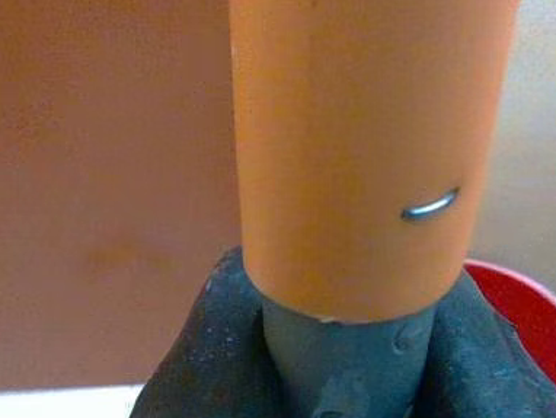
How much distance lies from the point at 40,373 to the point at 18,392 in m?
0.064

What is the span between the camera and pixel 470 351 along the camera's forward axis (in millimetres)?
65

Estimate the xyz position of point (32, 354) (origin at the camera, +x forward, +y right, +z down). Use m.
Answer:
(0.903, -0.380, 0.226)

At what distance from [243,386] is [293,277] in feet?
0.045

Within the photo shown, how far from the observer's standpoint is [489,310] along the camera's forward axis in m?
0.069

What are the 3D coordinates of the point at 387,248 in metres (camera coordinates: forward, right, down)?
(0.056, 0.011, 0.004)

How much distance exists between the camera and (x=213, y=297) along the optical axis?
0.073 m

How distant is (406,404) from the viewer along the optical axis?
7.0cm

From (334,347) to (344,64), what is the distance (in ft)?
0.095

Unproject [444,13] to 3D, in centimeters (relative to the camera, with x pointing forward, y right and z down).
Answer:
(5.8, 1.6, -1.9)

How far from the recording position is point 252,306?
2.83 inches

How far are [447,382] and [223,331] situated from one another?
1.02 inches

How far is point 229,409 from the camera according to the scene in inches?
2.36

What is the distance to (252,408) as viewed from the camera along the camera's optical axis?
6.2 centimetres

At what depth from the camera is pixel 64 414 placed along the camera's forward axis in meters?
0.932

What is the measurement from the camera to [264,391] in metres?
0.065
